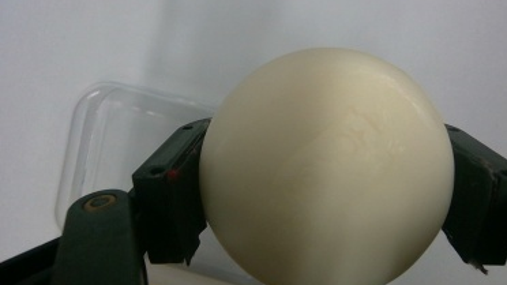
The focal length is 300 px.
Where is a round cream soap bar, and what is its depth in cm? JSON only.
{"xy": [327, 158], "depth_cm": 6.8}
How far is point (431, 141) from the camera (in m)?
0.07
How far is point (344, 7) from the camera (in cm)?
16.6
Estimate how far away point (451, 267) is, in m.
0.17
